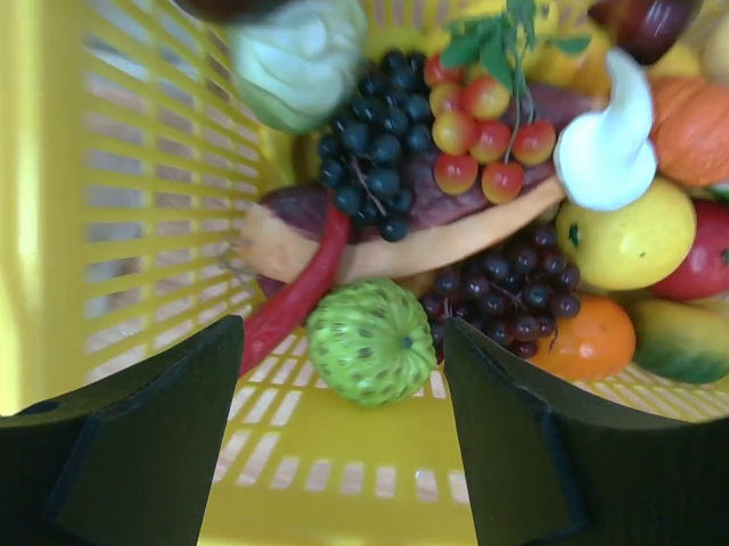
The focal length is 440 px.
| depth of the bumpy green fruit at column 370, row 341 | 9.2 inches |
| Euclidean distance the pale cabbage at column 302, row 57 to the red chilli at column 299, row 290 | 5.1 inches |
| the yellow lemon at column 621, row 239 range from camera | 10.7 inches |
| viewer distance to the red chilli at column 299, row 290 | 10.1 inches |
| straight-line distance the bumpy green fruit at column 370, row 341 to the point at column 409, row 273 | 2.6 inches |
